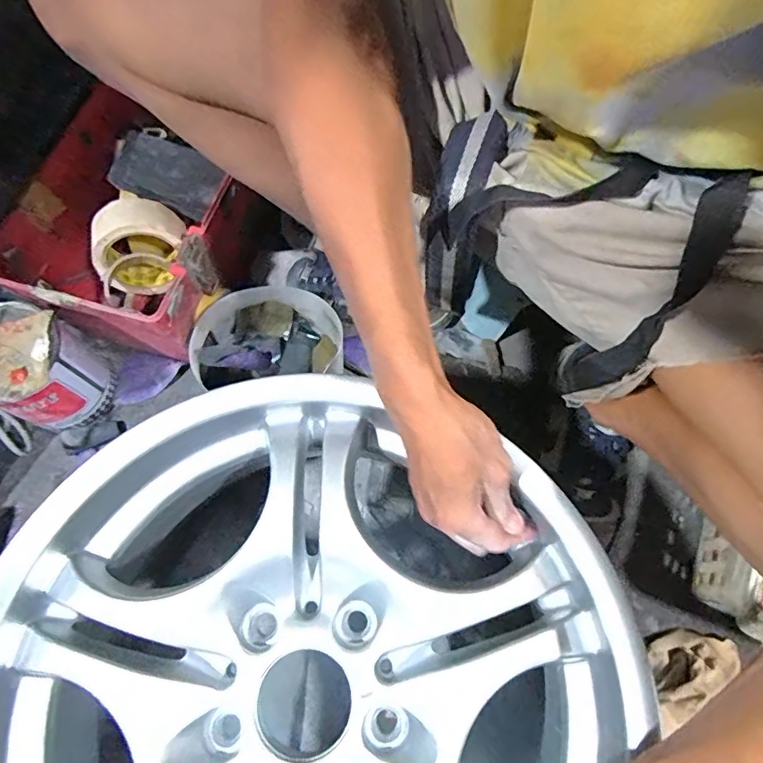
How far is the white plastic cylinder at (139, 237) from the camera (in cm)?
58.7
